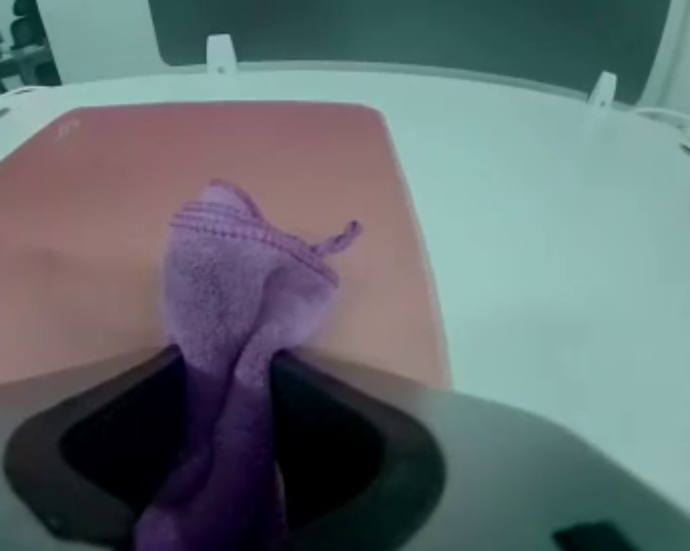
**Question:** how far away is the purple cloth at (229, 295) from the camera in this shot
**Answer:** 0.094m

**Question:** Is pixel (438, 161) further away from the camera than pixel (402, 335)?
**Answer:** Yes

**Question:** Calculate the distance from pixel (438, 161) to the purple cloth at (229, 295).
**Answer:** 0.206m

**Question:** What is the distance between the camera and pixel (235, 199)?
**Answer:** 0.111m

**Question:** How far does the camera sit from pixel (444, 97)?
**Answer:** 0.331m

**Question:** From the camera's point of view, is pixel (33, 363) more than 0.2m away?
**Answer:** No

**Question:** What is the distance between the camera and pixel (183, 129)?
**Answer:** 0.230m

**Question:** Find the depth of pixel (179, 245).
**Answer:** 0.094m

